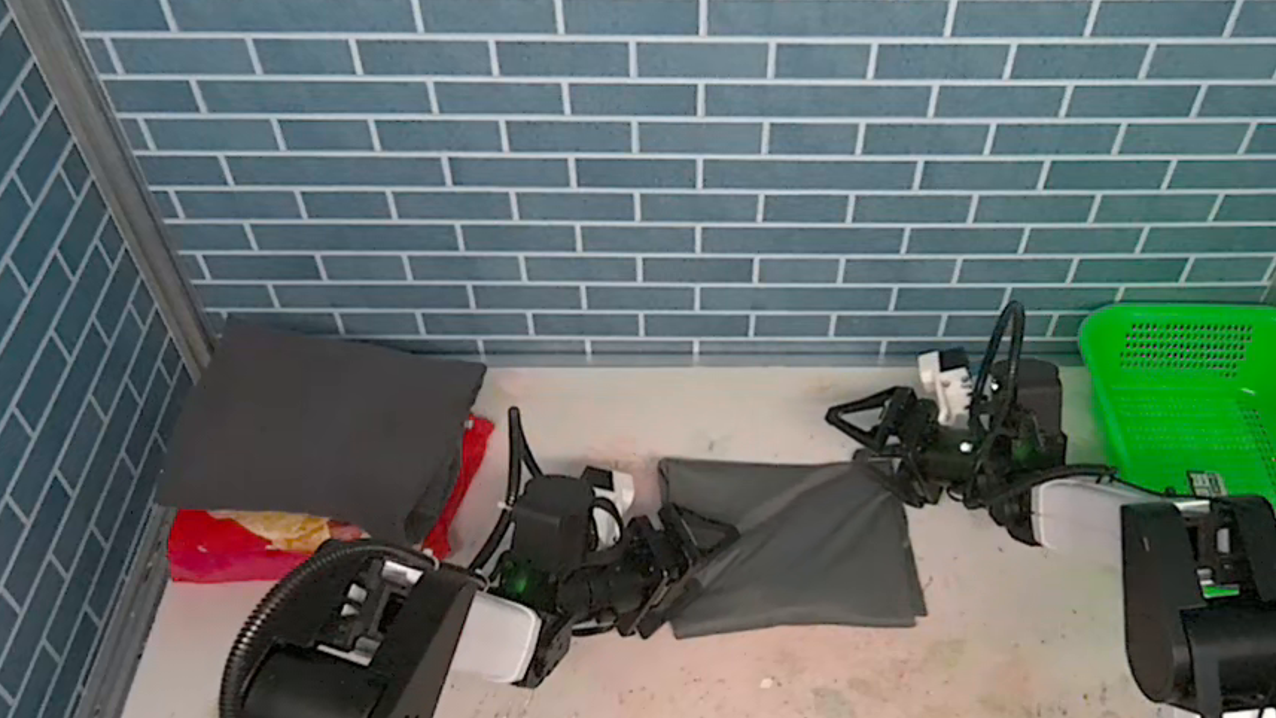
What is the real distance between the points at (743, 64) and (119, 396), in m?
0.689
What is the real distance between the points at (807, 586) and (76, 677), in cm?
68.8
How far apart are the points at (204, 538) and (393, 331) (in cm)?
33.8
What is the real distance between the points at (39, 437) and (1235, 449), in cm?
115.8
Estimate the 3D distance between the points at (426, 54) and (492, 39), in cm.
6.1
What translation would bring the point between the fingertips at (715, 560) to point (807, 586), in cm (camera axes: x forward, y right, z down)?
1.5, 8.7, 2.5
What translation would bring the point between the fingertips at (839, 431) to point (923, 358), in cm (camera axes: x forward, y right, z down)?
-0.9, 8.3, -7.2
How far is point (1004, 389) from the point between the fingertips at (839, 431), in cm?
19.9
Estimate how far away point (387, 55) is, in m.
0.981
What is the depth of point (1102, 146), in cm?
106.2
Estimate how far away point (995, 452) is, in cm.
95.4
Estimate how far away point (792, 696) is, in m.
0.979
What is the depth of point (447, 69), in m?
0.996
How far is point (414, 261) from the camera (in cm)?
117.1
